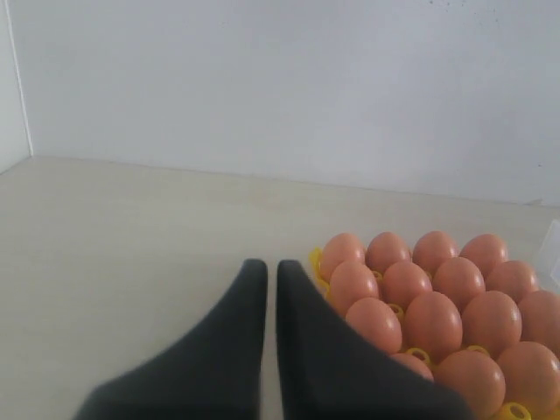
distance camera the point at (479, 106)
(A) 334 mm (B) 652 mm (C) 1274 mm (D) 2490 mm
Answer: (B)
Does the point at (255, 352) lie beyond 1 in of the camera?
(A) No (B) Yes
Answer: (B)
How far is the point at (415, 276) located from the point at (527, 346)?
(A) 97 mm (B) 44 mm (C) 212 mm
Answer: (A)
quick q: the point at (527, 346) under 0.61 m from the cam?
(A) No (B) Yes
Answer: (B)
